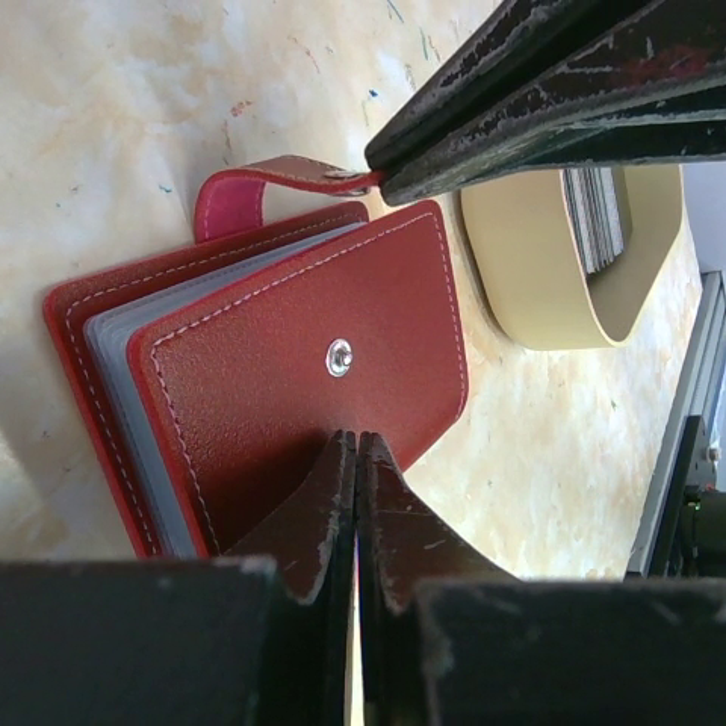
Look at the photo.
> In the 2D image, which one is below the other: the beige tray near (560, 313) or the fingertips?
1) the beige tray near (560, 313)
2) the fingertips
2
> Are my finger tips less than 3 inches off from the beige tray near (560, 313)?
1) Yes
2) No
2
